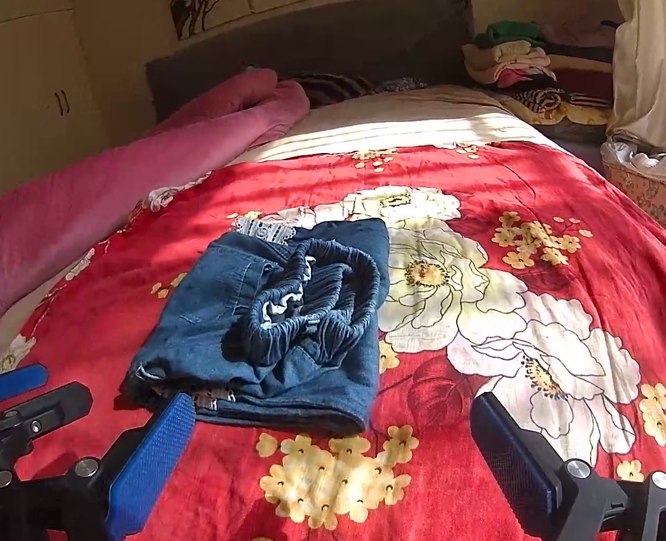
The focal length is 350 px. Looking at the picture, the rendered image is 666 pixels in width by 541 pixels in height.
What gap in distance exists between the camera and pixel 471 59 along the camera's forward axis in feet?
5.027

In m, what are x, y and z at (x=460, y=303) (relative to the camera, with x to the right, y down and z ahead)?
(0.101, 0.025, 0.261)

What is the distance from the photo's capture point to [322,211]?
0.439 m

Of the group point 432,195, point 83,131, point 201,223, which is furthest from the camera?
point 83,131

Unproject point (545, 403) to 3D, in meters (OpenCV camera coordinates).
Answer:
(0.133, 0.080, 0.174)

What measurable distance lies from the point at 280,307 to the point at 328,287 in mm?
41

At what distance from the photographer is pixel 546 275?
0.267 meters

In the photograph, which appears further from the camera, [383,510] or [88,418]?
[88,418]

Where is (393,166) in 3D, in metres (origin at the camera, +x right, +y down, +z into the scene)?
(0.100, -0.176, 0.555)

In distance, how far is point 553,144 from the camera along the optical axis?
0.656m

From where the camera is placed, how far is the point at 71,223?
572 millimetres

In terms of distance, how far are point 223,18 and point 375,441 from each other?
258.6 cm

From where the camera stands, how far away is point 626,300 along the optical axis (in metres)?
0.213

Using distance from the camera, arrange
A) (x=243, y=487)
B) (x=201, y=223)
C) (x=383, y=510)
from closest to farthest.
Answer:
(x=383, y=510), (x=243, y=487), (x=201, y=223)

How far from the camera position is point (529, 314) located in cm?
23.5

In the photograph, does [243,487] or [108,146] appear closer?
[243,487]

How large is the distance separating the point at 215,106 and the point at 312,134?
0.586 m

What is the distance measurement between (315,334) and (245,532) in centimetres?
12.9

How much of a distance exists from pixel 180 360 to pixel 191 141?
0.768 metres

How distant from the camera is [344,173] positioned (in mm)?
584

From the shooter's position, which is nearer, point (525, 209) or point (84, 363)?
point (84, 363)

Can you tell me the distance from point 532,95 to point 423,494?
63.97 inches

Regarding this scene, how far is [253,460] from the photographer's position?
18.5cm
